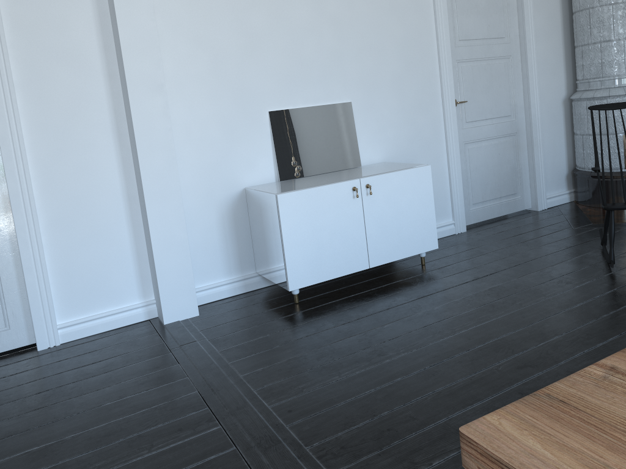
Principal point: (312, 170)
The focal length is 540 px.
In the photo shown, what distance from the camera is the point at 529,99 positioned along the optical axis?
5038 mm

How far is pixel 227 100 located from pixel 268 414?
212cm

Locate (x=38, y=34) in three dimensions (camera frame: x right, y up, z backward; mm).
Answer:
(-1594, 789, -3123)

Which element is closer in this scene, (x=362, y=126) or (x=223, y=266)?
(x=223, y=266)

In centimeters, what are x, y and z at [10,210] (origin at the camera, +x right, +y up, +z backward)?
(-177, -23, -315)

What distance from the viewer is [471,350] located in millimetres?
2556

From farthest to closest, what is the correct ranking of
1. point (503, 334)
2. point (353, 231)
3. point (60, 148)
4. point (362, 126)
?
point (362, 126)
point (353, 231)
point (60, 148)
point (503, 334)

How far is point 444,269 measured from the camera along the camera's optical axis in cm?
377

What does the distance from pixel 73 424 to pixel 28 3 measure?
89.6 inches

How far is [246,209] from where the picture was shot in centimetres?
378

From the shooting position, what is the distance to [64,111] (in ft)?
10.5

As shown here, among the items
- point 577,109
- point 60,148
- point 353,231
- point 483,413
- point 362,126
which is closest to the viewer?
point 483,413

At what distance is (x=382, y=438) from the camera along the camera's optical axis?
197 centimetres

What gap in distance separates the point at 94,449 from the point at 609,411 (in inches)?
78.2

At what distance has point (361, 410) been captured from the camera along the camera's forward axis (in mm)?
2168

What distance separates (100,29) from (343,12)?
5.75 feet

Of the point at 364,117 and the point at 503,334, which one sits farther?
the point at 364,117

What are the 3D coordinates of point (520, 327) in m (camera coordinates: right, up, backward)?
(1.06, -0.80, -2.74)

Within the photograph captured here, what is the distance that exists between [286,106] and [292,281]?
1.27 meters

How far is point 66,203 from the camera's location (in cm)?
323

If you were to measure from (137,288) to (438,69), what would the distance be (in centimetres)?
291

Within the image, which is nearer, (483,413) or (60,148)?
(483,413)

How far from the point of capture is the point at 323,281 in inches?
136
